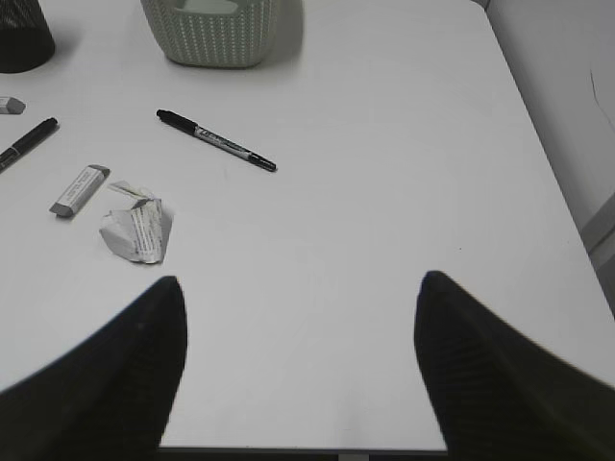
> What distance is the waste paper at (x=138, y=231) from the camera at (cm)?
Maybe 38.0 centimetres.
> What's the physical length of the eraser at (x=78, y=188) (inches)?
It's about 2.3 inches long.
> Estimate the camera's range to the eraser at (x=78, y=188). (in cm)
Roughly 40.9 centimetres from the viewpoint.
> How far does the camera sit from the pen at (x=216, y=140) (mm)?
Roughly 460 millimetres from the viewpoint.
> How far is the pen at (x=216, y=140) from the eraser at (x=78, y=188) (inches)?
Somewhere around 5.1 inches.
